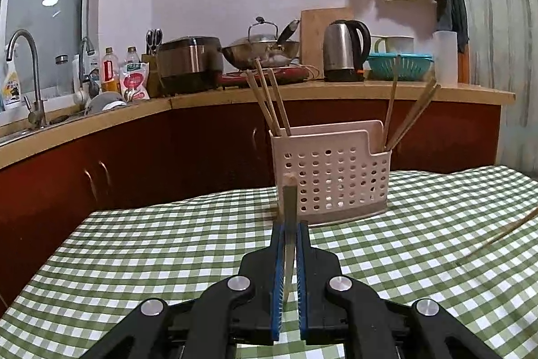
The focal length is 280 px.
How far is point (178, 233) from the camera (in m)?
0.419
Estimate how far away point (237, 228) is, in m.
0.432
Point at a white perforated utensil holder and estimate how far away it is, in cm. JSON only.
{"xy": [339, 167], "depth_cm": 40.0}
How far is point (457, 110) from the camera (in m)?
0.688
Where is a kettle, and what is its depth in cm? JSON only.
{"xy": [347, 51], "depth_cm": 91.1}
